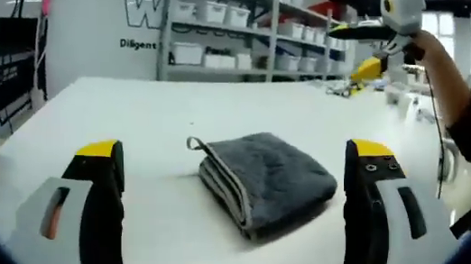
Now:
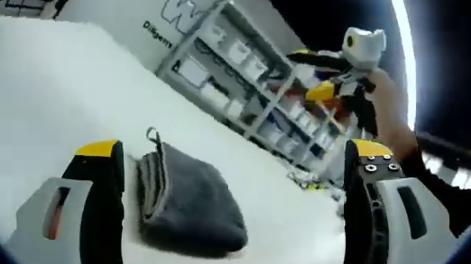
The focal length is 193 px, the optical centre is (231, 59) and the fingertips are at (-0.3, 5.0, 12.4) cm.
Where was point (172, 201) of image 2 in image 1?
[252, 195]
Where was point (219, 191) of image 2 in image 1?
[282, 152]
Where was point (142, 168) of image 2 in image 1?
[207, 181]
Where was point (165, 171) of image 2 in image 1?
[227, 170]
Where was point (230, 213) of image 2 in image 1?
[305, 166]
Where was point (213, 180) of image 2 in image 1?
[269, 146]
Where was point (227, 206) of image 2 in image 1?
[298, 162]
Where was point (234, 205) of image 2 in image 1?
[304, 157]
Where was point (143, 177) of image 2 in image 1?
[214, 187]
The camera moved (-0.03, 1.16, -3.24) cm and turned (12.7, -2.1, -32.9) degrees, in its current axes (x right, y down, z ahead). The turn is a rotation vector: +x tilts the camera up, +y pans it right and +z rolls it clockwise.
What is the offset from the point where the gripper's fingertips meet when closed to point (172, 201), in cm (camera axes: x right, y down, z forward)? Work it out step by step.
Match in image 1: (252, 195)
Lens distortion: too large to triangulate
Estimated depth ~ 18.5 cm
Right of the camera ~ -7.4 cm
Down from the camera ~ 17.9 cm
Offset = (right, down, depth) - fingertips = (-7.4, 17.9, 18.5) - (-0.3, 5.0, 12.4) = (-7.1, 12.9, 6.1) cm
Between the fingers? no
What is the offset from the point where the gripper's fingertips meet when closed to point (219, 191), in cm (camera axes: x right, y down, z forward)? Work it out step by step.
Match in image 1: (282, 152)
Lens distortion: too large to triangulate
Estimated depth ~ 28.8 cm
Right of the camera ~ -2.1 cm
Down from the camera ~ 23.8 cm
Offset = (right, down, depth) - fingertips = (-2.1, 23.8, 28.8) - (-0.3, 5.0, 12.4) = (-1.8, 18.8, 16.4) cm
Between the fingers? no
